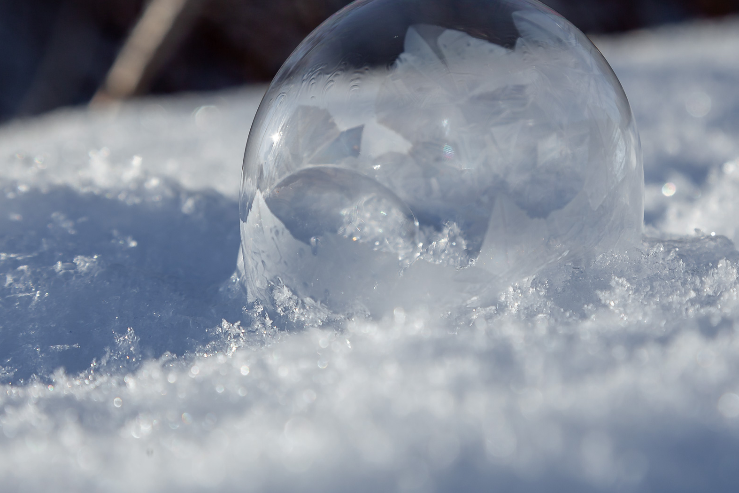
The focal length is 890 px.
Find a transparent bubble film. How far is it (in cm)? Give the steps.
Position in the image: (434, 155)
Opposite edges: (240, 214), (624, 95)
Span in the image = √((624 − 240)² + (214 − 95)²) = 402 px
True span ≈ 4.9 cm
Distance from the camera = focal length × true span / span in the image = 890 × 4.9 / 402 = 10.8 cm
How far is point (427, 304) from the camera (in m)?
0.10
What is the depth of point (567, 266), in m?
0.11
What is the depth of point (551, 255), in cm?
10.8
